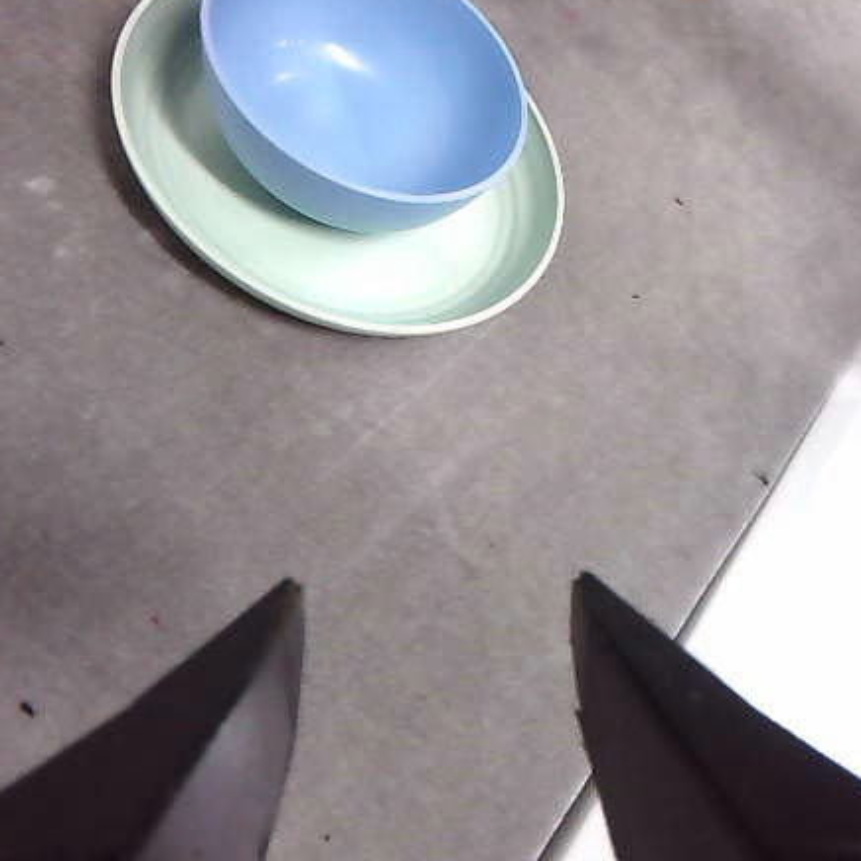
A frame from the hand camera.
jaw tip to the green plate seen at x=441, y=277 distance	289 millimeters.
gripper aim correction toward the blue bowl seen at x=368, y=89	36 millimeters to the left; 55 millimeters up.
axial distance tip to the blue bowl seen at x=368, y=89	344 millimeters.
